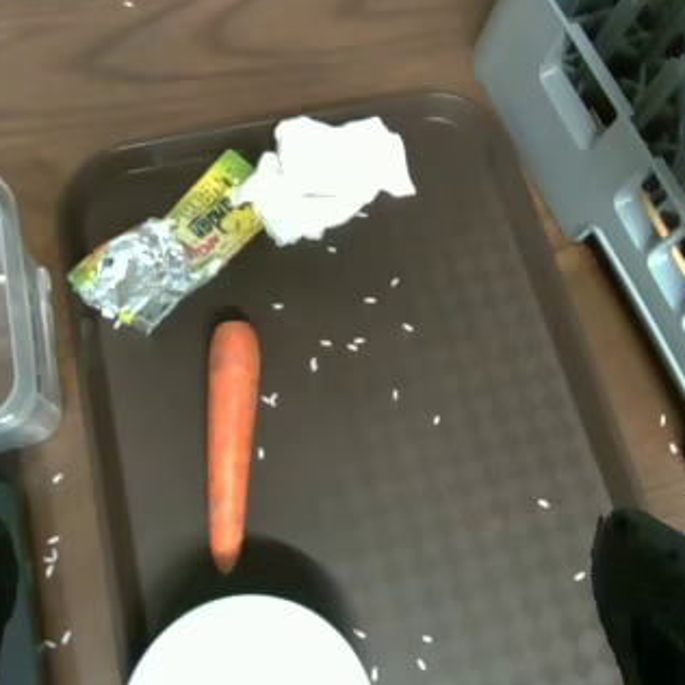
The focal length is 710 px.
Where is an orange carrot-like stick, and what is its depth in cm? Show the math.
Pixel: (237, 360)
Edges: (234, 321), (234, 566)
Apparent size = 566 - 321 = 245 px
Physical size ≈ 13.4 cm
Depth = focal length · physical size / apparent size = 710 · 13.4 / 245 = 38.8 cm
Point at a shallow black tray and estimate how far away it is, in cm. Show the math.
Pixel: (404, 534)
Edges: (95, 453), (592, 377)
Apparent size = √((592 - 95)² + (453 - 377)²) = 503 px
Physical size ≈ 30.2 cm
Depth = focal length · physical size / apparent size = 710 · 30.2 / 503 = 42.6 cm
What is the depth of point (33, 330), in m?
0.363
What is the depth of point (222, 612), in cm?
33.8
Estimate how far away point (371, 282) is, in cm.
44.7
